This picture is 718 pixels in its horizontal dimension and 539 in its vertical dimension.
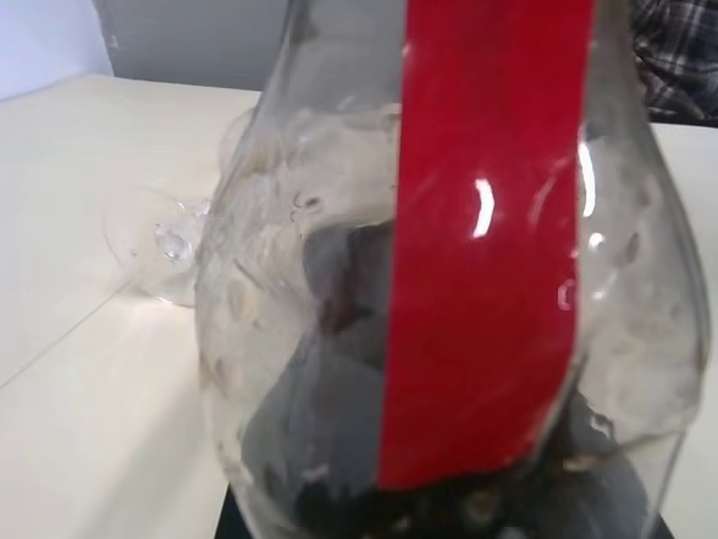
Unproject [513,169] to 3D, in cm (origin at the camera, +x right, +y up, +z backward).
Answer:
(3.1, 2.0, -9.7)

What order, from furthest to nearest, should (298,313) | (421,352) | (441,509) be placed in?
(298,313)
(421,352)
(441,509)

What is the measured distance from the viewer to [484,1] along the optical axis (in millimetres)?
87

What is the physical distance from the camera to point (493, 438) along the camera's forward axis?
73 mm

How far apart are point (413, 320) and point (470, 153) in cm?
3.5

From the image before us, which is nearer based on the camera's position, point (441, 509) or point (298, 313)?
point (441, 509)

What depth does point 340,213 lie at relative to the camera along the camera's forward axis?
11.9 cm

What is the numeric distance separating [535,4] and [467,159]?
32 millimetres

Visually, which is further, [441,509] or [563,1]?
[563,1]

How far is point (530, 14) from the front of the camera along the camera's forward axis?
0.090m

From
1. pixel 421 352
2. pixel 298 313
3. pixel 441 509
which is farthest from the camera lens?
pixel 298 313

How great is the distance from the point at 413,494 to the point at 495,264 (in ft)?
0.145

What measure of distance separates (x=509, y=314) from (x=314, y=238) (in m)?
0.051

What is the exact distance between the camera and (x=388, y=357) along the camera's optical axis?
0.085m

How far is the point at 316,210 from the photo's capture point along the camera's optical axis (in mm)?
126

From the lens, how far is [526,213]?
3.72 inches

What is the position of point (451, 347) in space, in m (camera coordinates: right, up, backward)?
(0.016, -0.014, -0.083)

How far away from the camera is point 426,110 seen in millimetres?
94

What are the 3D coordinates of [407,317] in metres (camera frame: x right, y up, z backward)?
(0.009, -0.009, -0.087)

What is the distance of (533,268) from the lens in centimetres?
10.0

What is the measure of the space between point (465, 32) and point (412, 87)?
0.014 m

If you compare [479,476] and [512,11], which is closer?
[479,476]
